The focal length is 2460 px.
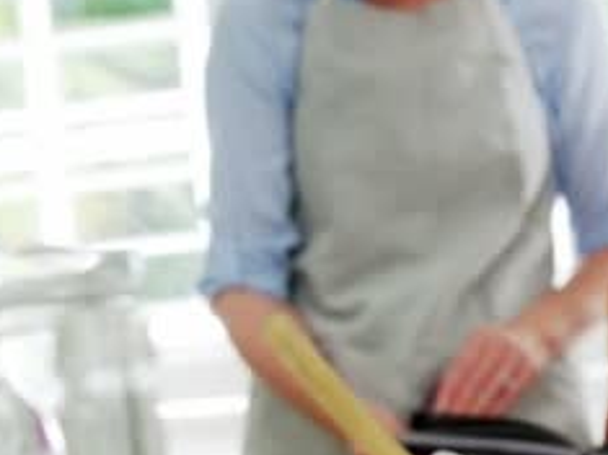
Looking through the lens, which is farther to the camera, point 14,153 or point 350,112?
point 14,153

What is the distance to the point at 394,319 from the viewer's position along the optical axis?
5.94 feet

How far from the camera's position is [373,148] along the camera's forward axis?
1.82 metres

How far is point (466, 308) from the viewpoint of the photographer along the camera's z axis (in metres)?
1.81

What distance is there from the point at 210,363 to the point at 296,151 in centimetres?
110

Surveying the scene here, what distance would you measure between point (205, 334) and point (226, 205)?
111 centimetres

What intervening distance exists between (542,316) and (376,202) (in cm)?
15

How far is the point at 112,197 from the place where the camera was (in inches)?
117

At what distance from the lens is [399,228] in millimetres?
1815

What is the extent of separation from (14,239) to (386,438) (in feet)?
8.32

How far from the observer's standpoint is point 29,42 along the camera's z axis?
3.01m

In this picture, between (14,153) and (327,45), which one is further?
(14,153)

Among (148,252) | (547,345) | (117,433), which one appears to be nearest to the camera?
(117,433)

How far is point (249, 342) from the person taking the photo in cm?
184

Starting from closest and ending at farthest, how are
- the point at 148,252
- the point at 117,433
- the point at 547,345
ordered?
the point at 117,433
the point at 547,345
the point at 148,252

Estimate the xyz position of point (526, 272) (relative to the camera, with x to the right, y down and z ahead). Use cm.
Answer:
(16, 3, 182)

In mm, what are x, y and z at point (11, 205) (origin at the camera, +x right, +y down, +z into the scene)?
(-359, -27, 3039)

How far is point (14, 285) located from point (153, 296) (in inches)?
87.1

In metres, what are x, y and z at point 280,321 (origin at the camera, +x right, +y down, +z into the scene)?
(-0.01, 0.02, 0.55)

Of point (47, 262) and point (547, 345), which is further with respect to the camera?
point (547, 345)

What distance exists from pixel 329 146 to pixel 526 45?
164 mm

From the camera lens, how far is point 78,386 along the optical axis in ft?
2.51

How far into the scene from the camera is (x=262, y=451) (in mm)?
1902
